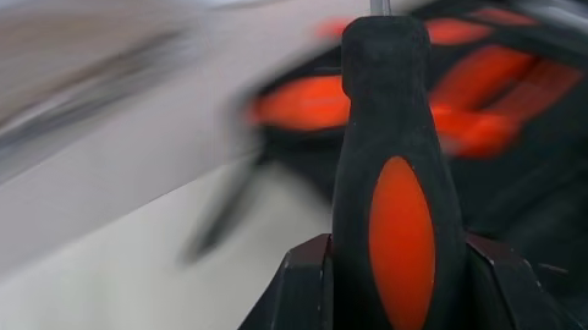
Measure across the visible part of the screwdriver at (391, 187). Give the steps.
True span ≈ 2.1 cm
Opposite edges: (335, 189), (452, 185)
Apparent span = √((452 − 335)² + (189 − 185)²) = 117 px
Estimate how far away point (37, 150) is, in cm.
29.3
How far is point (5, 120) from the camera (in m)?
0.29
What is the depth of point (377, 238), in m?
0.08
